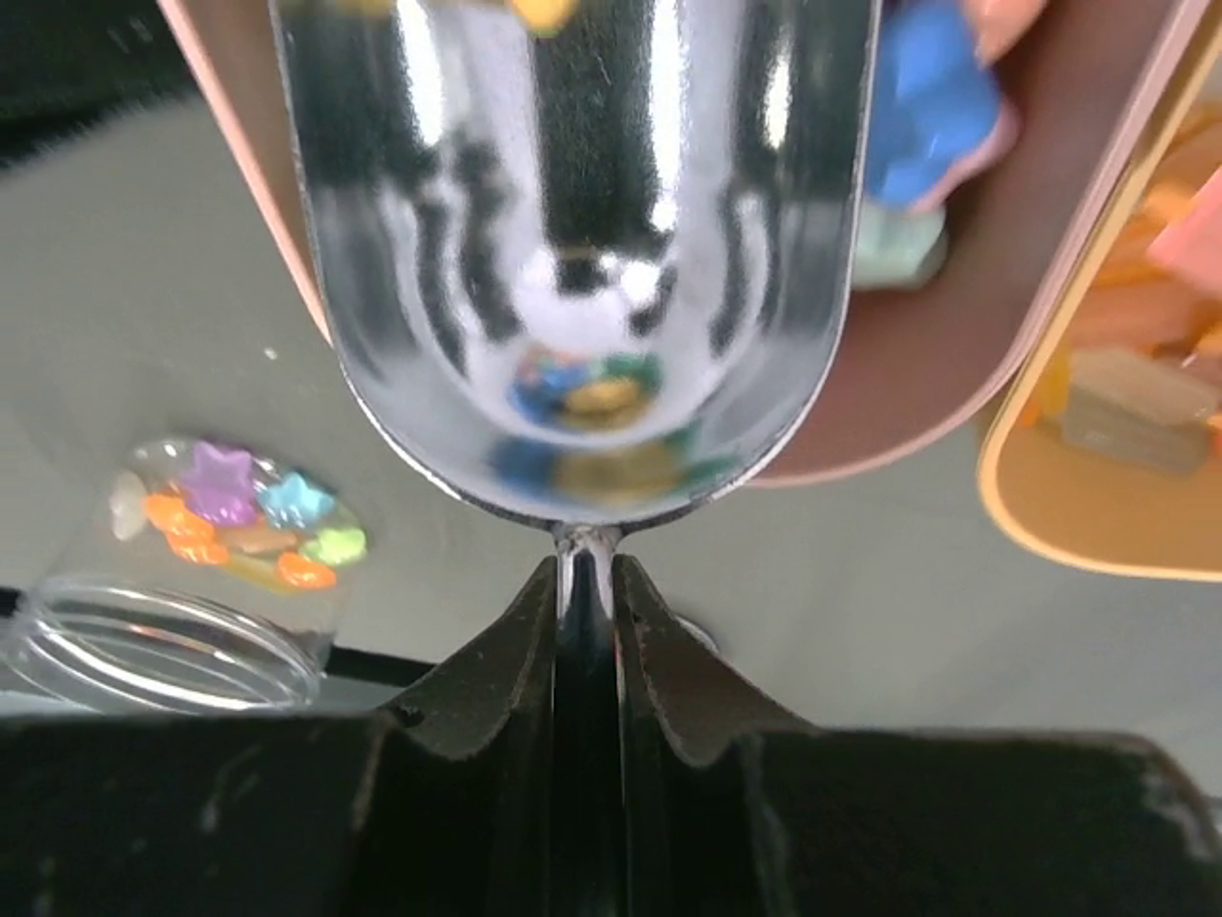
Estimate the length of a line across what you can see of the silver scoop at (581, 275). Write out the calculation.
Actual size ≈ 6.7 cm
Opposite edges: (319, 275), (846, 275)
Apparent size = 846 − 319 = 527 px
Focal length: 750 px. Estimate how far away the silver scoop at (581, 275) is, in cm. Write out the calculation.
Distance from the camera = focal length × actual size / apparent size = 750 × 6.7 / 527 = 9.5 cm
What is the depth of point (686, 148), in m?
0.089
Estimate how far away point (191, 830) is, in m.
0.030
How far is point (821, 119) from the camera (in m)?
0.088
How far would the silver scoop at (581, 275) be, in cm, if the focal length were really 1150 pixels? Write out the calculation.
Distance from the camera = focal length × actual size / apparent size = 1150 × 6.7 / 527 = 14.6 cm
